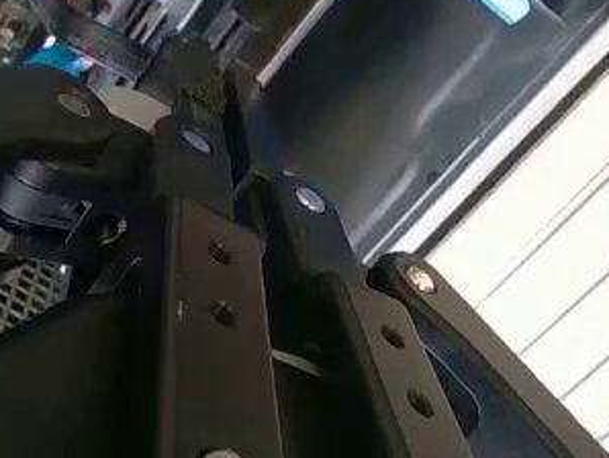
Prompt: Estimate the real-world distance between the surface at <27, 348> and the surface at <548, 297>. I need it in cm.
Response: 38.0 cm.

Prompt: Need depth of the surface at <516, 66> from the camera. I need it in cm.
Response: 19.5 cm.

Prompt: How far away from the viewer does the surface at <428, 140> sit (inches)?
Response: 8.4 in.

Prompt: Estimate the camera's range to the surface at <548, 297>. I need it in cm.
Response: 42.7 cm.

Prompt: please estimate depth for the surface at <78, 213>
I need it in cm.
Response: 10.6 cm.

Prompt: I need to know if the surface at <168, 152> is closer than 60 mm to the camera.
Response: No.

